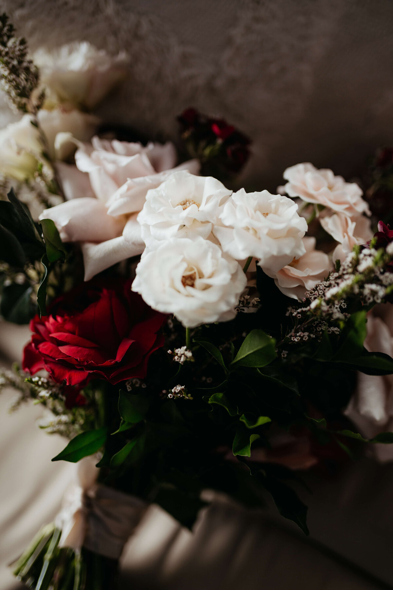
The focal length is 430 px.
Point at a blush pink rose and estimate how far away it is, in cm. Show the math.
Pixel: (110, 197)
Opposite edges: (85, 280), (150, 143)
Size in pixels = sqrt((150 - 85)^2 + (280 - 143)^2) = 152 px
Real size: about 10.3 cm
Distance = focal length * real size / size in pixels = 430 * 10.3 / 152 = 29.1 cm
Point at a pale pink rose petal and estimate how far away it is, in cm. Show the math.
Pixel: (140, 187)
Opposite edges: (108, 208), (197, 160)
Size in pixels = sqrt((197 - 108)^2 + (208 - 160)^2) = 101 px
Real size: about 6.5 cm
Distance = focal length * real size / size in pixels = 430 * 6.5 / 101 = 27.7 cm
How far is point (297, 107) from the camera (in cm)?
39.3
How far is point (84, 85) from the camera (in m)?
0.355
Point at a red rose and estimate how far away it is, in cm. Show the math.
Pixel: (94, 335)
Opposite edges: (23, 353), (165, 317)
Size in pixels = sqrt((165 - 23)^2 + (353 - 317)^2) = 146 px
Real size: about 8.7 cm
Distance = focal length * real size / size in pixels = 430 * 8.7 / 146 = 25.6 cm
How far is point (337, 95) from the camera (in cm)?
38.4
